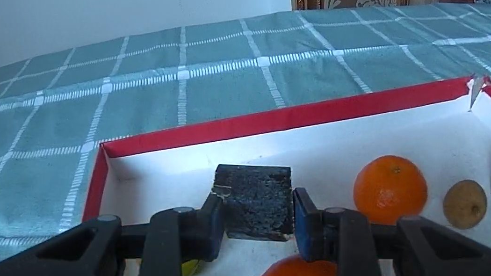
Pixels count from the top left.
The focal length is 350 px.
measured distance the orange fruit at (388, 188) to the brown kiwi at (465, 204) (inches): 2
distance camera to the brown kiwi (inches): 7
